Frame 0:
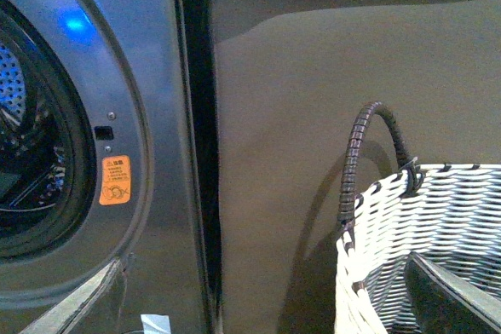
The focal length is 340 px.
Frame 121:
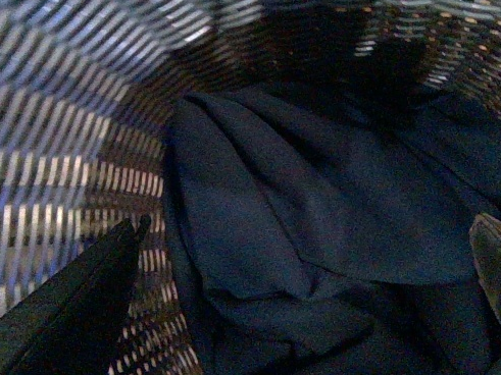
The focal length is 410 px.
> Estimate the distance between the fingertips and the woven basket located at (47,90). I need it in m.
0.154 meters, roughly.
